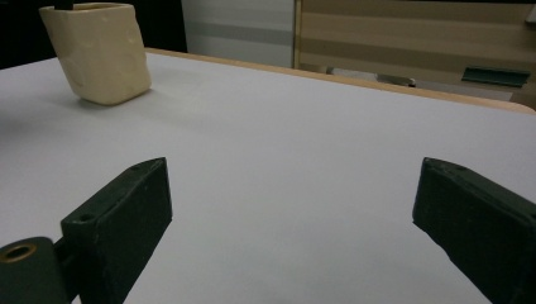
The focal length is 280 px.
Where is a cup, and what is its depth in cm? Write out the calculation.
Position in the image: (97, 53)
Edge pixels: (59, 60), (141, 40)
Size in the image = sqrt((141 - 59)^2 + (60 - 40)^2) = 84 px
True size: about 10.0 cm
Depth = focal length * true size / size in the image = 280 * 10.0 / 84 = 33.3 cm
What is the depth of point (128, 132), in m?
0.296
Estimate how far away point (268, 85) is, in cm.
41.0
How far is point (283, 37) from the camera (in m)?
1.479
